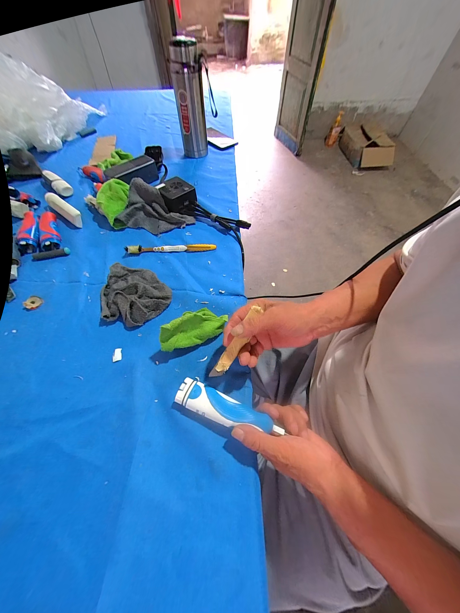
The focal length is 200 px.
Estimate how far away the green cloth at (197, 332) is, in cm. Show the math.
Opposite edges: (159, 336), (227, 321)
Real size parallel to the image plane ≈ 10.8 cm
Apparent size = √((227 − 159)² + (336 − 321)²) = 70 px
Depth = focal length × real size / apparent size = 200 × 10.8 / 70 = 30.9 cm
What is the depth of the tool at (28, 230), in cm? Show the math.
Opposite edges: (27, 211), (27, 253)
Real size parallel to the image plane ≈ 9.3 cm
Apparent size = 253 − 211 = 42 px
Depth = focal length × real size / apparent size = 200 × 9.3 / 42 = 44.3 cm
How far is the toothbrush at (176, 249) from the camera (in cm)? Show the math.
Opposite edges: (125, 250), (216, 247)
Real size parallel to the image plane ≈ 19.5 cm
Apparent size = √((216 − 125)² + (250 − 247)²) = 91 px
Depth = focal length × real size / apparent size = 200 × 19.5 / 91 = 42.9 cm
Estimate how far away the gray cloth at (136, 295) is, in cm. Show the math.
Opposite edges: (100, 295), (172, 295)
Real size parallel to the image plane ≈ 13.0 cm
Apparent size = 172 − 100 = 72 px
Depth = focal length × real size / apparent size = 200 × 13.0 / 72 = 36.1 cm
